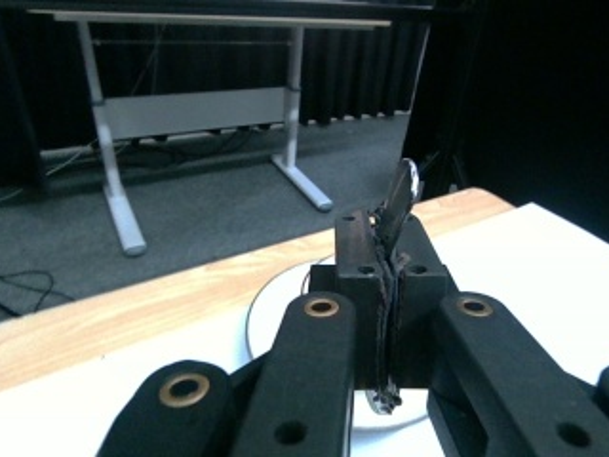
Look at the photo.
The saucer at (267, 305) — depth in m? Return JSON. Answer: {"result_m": 0.36}
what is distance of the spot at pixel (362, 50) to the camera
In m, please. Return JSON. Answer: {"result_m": 2.35}
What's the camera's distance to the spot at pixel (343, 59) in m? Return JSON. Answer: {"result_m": 2.33}
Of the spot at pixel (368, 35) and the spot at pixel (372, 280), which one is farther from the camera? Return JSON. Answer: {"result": "spot at pixel (368, 35)"}
